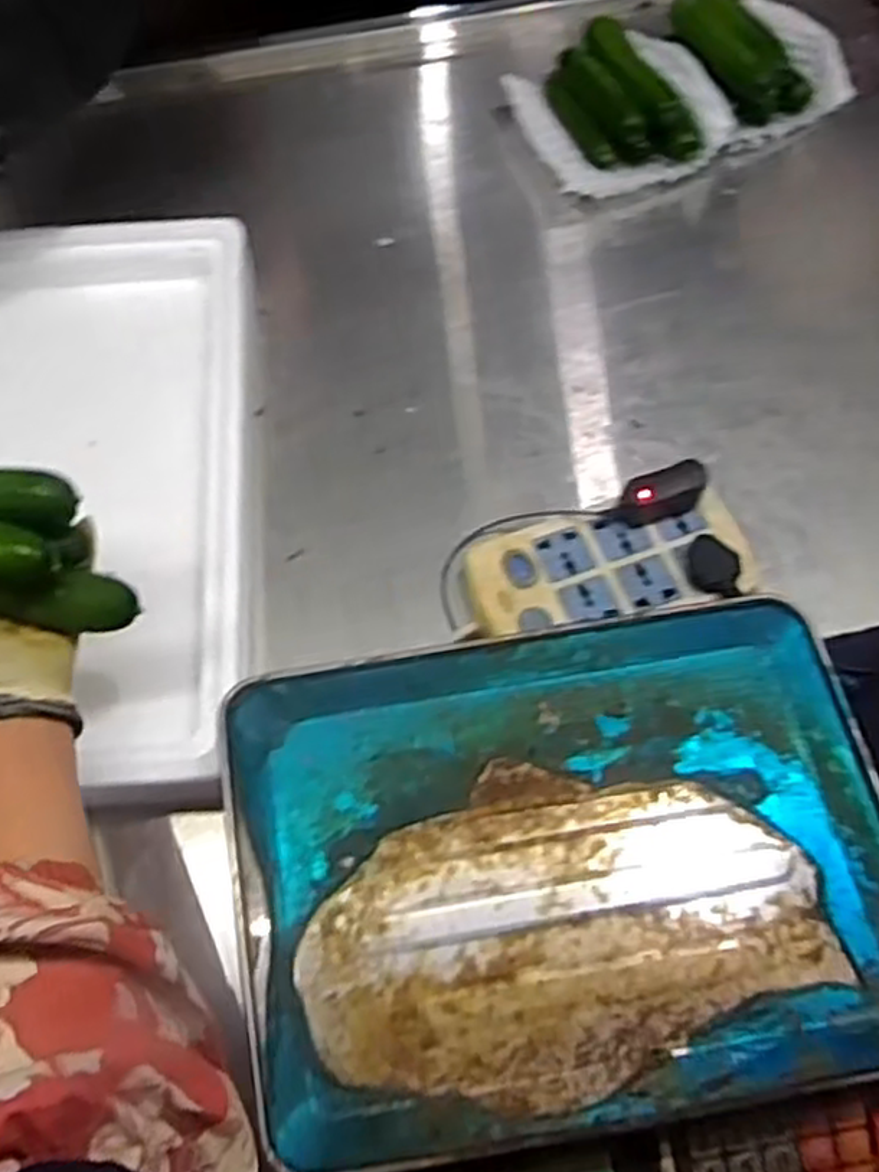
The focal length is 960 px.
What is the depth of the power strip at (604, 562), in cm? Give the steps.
Edge pixels: (446, 594), (747, 540)
Actual span ≈ 20.6 cm
Span in the image = √((747 - 446)² + (594 - 540)²) = 306 px
Distance from the camera = focal length × actual span / span in the image = 960 × 20.6 / 306 = 64.6 cm
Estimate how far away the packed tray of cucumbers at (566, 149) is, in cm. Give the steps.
Edge pixels: (532, 151), (714, 87)
Actual span ≈ 16.5 cm
Span in the image = √((714 - 532)² + (151 - 87)²) = 193 px
Distance from the camera = focal length × actual span / span in the image = 960 × 16.5 / 193 = 82.1 cm
